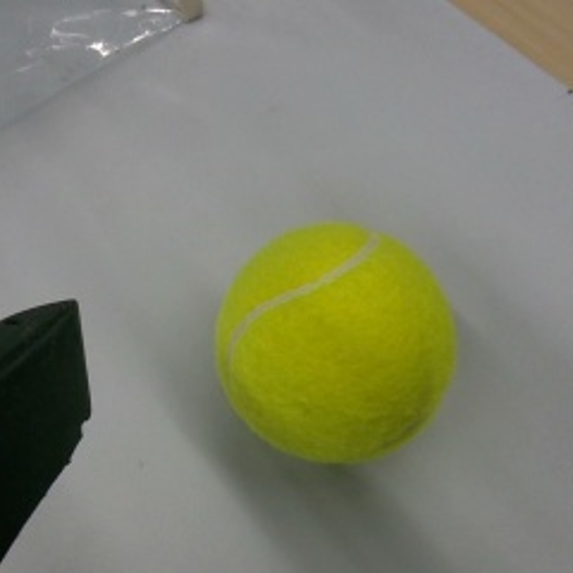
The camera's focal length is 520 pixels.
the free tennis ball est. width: 6 cm.
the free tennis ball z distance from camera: 12 cm.
